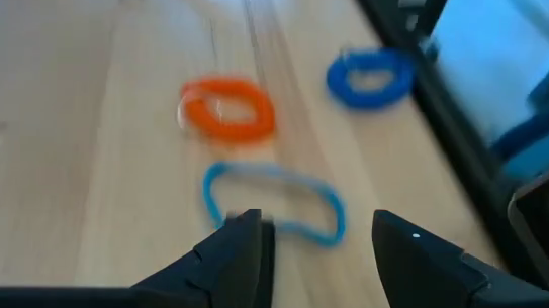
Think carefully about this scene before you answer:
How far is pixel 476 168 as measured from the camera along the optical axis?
171 millimetres

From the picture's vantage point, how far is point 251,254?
0.09 metres

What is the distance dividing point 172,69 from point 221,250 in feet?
0.56

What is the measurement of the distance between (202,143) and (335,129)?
2.97 inches

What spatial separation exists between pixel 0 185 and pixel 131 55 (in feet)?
0.35

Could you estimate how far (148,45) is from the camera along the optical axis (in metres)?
0.23

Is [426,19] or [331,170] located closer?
[331,170]

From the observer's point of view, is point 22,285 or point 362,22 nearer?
point 22,285

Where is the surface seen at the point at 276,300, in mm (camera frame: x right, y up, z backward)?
(1, -61, -133)

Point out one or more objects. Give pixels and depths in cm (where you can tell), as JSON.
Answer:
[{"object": "orange coil", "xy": [229, 110], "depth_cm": 19.5}, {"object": "blue coil", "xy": [370, 76], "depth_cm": 21.7}, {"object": "light blue band", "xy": [274, 201]}]

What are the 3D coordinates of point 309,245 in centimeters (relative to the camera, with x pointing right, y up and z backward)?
(1.6, -4.2, -14.8)

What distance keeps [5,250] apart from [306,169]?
0.14 m

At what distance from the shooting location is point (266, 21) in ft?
0.83

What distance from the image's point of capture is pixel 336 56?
232 mm

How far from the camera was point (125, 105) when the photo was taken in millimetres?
195

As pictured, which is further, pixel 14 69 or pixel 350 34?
pixel 350 34

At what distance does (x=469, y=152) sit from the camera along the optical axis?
177mm

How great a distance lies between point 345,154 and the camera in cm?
18.0
